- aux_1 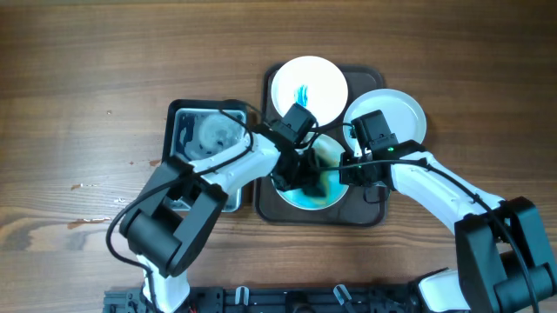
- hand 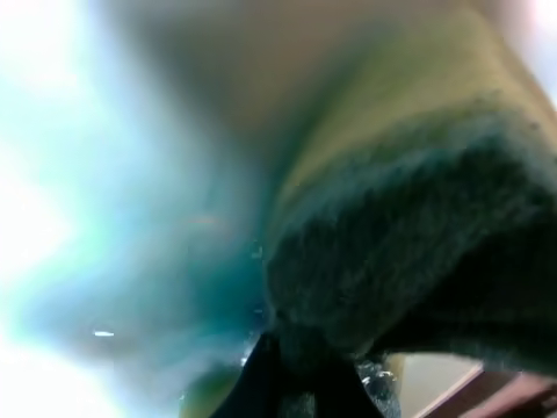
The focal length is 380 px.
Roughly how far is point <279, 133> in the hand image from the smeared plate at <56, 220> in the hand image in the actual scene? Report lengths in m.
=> 0.040 m
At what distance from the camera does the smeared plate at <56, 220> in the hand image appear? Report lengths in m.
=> 0.063 m
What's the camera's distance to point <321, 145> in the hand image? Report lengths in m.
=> 0.075 m
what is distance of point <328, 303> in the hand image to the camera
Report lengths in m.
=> 0.077 m
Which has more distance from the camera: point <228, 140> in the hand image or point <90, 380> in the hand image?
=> Point <90, 380> in the hand image
